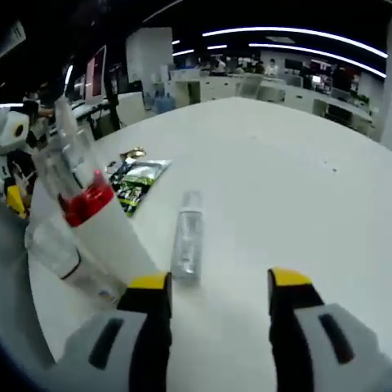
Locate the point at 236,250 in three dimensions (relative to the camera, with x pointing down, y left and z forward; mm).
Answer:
(64, -46, 190)

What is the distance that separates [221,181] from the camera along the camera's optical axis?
0.29 metres

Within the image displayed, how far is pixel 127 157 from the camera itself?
402 mm

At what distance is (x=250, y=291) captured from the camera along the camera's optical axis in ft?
0.49

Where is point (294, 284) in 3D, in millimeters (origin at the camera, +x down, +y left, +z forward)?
(50, -53, 74)

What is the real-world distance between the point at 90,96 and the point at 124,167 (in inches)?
23.30

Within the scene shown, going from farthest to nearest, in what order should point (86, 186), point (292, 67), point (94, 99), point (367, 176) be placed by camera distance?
point (292, 67), point (94, 99), point (367, 176), point (86, 186)

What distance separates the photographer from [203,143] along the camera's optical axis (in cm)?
41.4

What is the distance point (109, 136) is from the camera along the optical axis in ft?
1.90

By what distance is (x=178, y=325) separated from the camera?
0.429 feet

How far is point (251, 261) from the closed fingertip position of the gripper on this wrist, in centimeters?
6.3

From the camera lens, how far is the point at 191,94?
11.225ft

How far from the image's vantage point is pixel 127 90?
347.8 cm

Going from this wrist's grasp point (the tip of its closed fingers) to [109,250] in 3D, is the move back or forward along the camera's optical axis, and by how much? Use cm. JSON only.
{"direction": "back", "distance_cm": 2.0}

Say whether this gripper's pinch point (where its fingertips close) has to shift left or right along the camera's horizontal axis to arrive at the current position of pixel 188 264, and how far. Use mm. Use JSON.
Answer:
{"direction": "left", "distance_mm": 37}

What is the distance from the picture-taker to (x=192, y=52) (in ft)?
12.46

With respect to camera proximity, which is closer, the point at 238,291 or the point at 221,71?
the point at 238,291

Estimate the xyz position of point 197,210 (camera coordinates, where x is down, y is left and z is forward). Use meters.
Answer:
(0.017, -0.002, 0.208)

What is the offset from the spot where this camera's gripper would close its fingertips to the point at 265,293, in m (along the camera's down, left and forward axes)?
(0.046, -0.039, 0.019)

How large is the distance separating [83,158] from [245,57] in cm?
562.7

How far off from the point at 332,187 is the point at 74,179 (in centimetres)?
36.5

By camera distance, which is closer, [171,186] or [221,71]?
[171,186]

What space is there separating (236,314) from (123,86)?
4.74m

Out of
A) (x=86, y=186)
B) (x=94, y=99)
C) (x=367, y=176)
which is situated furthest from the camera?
(x=94, y=99)

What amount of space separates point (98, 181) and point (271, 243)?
0.19 m

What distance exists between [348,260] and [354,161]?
0.34m

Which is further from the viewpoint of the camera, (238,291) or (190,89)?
(190,89)
